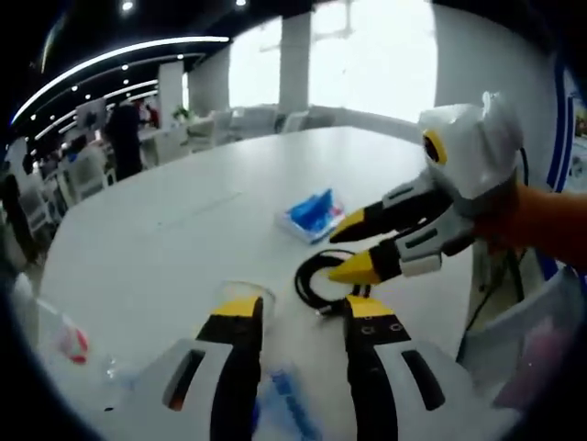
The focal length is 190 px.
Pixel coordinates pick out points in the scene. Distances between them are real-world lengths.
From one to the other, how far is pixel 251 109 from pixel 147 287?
2.641 m

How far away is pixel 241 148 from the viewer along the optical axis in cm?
91.5

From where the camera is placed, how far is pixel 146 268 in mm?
261

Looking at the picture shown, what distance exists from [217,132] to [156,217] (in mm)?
2337

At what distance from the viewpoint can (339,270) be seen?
0.158m

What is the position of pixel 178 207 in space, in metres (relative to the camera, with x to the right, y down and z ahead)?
(-0.322, -0.023, 0.437)

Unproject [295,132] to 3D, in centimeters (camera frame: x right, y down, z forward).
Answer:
(-4.0, -59.7, 131.3)

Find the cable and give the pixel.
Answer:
[310, 272]

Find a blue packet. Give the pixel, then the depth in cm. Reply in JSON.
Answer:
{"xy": [312, 213], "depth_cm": 38.4}

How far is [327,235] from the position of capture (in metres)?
0.370

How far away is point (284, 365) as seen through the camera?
0.553 feet

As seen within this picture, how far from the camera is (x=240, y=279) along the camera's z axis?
273 mm

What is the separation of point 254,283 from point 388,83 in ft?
8.001

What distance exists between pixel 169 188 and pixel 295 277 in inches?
20.68

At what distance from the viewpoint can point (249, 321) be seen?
0.251 feet

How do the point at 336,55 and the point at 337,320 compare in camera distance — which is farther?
the point at 336,55

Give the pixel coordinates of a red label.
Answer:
(82,343)

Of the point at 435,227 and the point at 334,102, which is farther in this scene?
the point at 334,102

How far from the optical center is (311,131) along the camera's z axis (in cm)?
138.6

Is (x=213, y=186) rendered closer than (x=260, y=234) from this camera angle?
No
